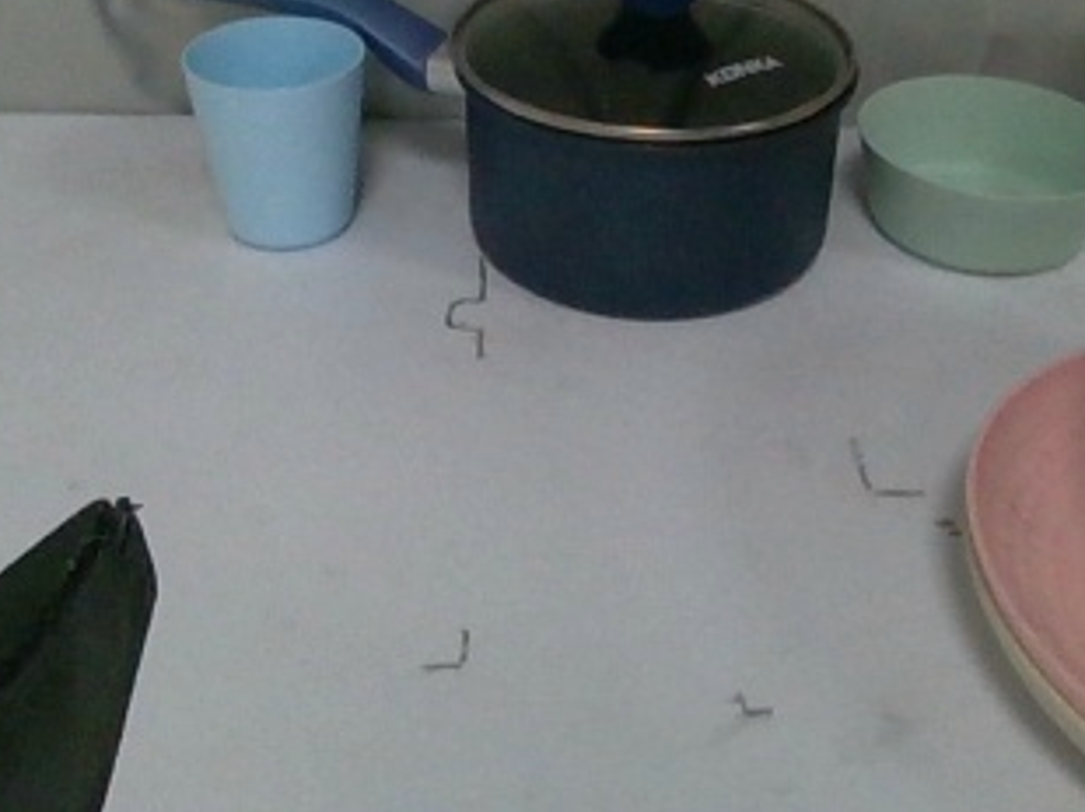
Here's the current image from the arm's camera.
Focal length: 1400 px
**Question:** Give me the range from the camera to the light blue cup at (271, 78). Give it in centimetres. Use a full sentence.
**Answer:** In this image, the depth of the light blue cup at (271, 78) is roughly 62.0 centimetres.

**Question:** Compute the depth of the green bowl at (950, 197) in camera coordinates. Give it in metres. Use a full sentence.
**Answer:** The green bowl at (950, 197) sits 0.587 metres from the camera.

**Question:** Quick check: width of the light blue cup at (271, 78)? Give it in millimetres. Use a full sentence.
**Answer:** To fit around the light blue cup at (271, 78), the fingers should spread 64 millimetres.

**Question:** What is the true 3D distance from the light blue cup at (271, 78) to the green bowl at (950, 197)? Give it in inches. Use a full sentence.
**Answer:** Measured point to point, the light blue cup at (271, 78) and the green bowl at (950, 197) are 11.7 inches apart.

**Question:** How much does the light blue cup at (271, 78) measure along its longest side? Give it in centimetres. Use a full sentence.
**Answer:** The actual length of the light blue cup at (271, 78) is close to 10.0 centimetres.

